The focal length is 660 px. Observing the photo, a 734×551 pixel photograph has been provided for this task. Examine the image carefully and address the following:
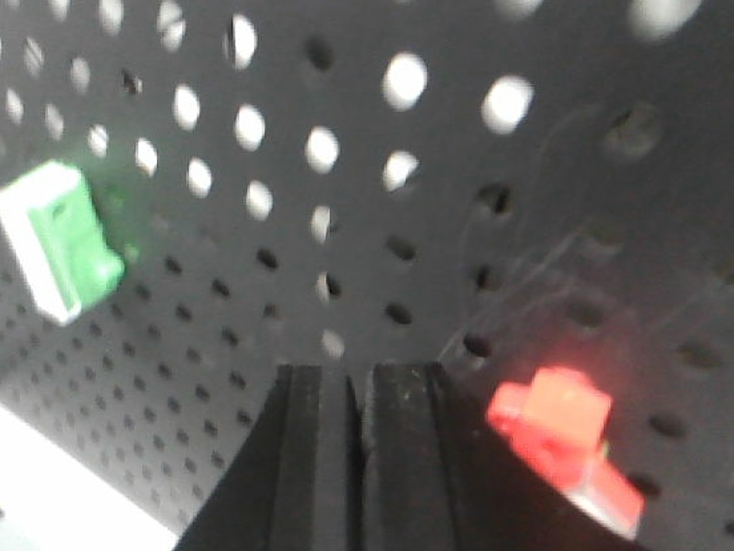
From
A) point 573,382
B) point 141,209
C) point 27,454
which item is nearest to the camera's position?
point 573,382

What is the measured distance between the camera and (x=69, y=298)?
6.92 inches

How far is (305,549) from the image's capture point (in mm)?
73

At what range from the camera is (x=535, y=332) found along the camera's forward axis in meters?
0.12

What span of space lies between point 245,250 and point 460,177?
6.4cm

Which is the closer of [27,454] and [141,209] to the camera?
[141,209]

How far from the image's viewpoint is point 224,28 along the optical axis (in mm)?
125

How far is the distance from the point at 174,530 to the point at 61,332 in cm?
10.3

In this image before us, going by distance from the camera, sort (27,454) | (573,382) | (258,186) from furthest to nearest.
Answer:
1. (27,454)
2. (258,186)
3. (573,382)

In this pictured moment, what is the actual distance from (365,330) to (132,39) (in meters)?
0.08

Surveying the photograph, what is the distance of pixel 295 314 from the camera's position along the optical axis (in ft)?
0.52

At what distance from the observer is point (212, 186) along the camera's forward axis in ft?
0.50

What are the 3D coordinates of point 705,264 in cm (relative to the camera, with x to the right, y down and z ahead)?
(5.0, -0.2, 9.9)

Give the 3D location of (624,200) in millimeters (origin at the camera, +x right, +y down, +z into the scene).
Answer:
(39, -11, 101)

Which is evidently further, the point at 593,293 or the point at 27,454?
the point at 27,454

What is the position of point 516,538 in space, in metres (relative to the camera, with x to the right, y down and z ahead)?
(0.015, 0.027, 0.070)

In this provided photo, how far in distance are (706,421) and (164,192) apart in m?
0.13

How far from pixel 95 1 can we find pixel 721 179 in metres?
0.13

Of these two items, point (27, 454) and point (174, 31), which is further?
point (27, 454)

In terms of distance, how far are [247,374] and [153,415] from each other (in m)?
0.07

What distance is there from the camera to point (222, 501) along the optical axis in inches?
3.12

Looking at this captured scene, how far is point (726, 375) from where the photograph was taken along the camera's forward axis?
10.6 centimetres

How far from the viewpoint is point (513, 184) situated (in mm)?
109
